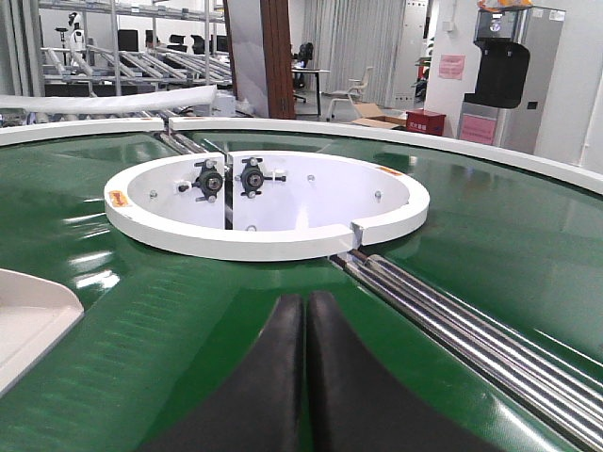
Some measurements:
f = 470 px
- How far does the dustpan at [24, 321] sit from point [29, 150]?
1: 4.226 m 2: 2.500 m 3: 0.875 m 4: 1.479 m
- 3
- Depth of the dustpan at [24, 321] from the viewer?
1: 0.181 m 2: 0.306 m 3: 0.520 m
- 3
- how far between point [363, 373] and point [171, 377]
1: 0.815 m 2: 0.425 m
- 2
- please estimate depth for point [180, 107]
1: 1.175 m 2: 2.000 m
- 2
